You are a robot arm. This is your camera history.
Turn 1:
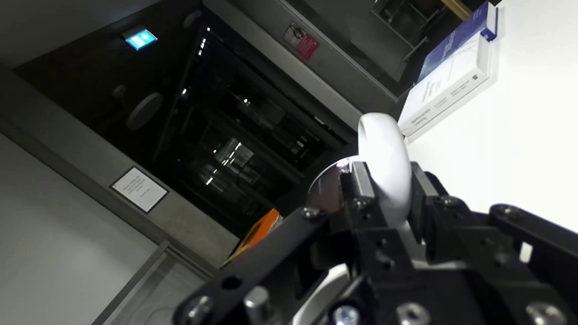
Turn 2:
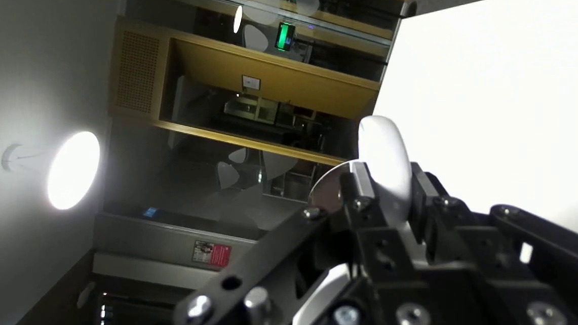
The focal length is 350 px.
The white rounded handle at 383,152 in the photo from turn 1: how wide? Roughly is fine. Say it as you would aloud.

two centimetres

